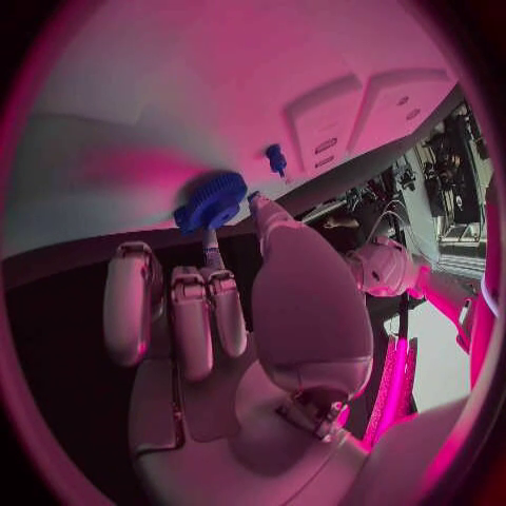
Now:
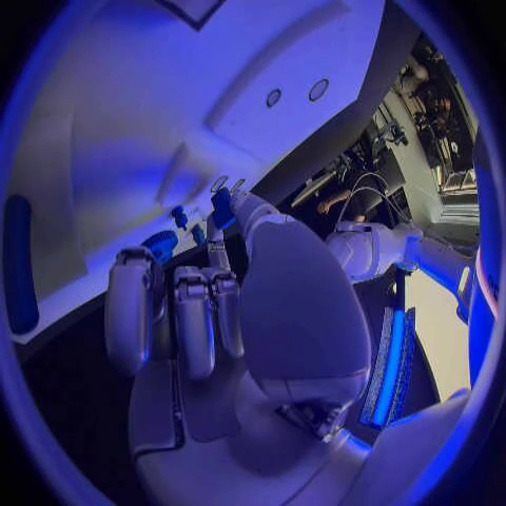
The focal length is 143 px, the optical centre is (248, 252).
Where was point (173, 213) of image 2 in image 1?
[271, 149]
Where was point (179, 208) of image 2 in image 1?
[280, 148]
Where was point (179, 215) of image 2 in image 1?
[280, 155]
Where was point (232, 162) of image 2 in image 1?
[344, 132]
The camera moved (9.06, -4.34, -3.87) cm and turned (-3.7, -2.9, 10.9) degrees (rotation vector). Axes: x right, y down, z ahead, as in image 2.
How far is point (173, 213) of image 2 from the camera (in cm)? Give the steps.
In image 1: (271, 149)
Lens distortion: too large to triangulate
Depth ≈ 13.8 cm
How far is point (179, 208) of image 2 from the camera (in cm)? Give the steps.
In image 1: (280, 148)
Lens distortion: too large to triangulate
Depth ≈ 13.9 cm
